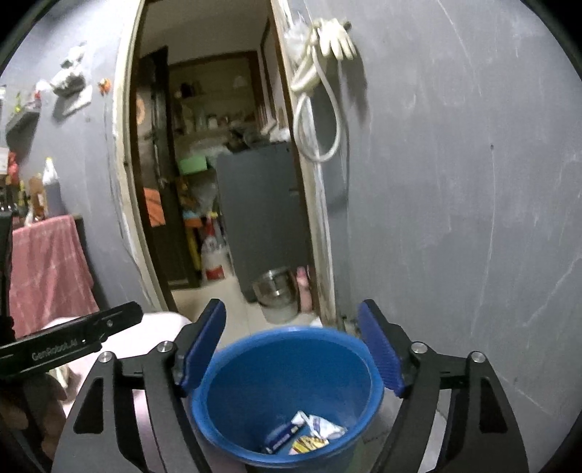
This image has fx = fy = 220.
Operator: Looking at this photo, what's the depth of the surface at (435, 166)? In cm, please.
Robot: I'd estimate 38.5 cm.
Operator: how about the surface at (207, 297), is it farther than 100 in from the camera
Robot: no
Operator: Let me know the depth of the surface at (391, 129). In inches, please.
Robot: Looks like 19.2 in.
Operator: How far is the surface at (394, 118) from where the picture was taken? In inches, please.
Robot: I'd estimate 18.0 in.
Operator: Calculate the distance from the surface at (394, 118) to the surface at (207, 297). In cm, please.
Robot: Close to 143.9 cm.
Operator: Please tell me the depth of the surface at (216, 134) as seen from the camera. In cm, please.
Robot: About 175.7 cm.
